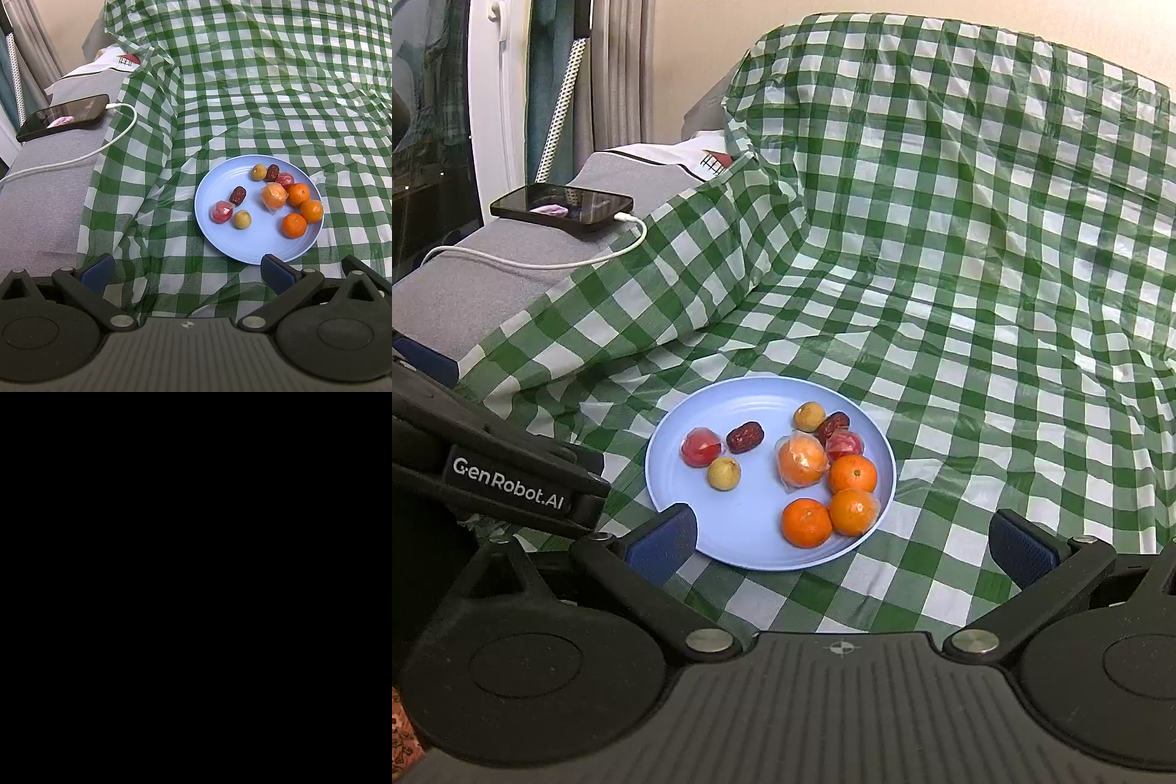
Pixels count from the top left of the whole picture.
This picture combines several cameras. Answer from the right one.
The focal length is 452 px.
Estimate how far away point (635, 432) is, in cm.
37.2
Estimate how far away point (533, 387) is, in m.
0.280
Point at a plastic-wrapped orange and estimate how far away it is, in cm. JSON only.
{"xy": [802, 461], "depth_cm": 34.0}
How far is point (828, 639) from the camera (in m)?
0.058
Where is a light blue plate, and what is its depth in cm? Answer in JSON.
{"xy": [751, 542], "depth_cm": 31.3}
